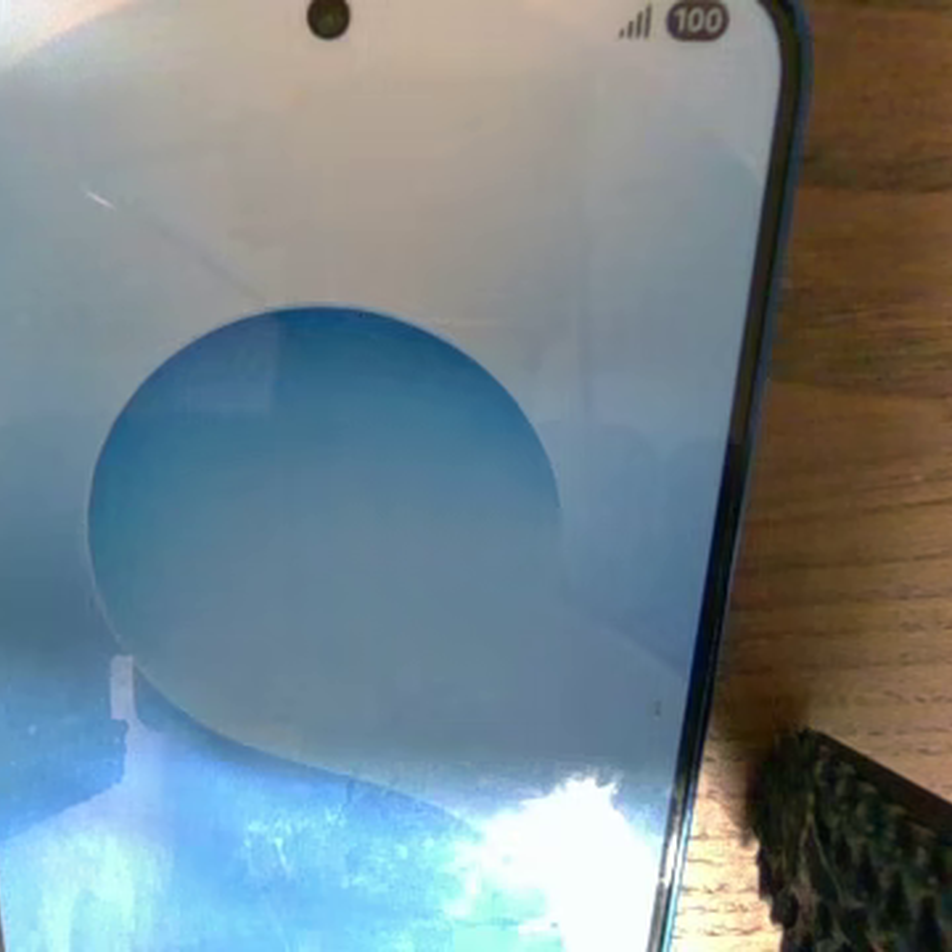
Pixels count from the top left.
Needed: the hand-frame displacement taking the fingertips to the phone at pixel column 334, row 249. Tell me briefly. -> 0.001 metres to the left, 0.058 metres up and 0.001 metres forward from the fingertips.
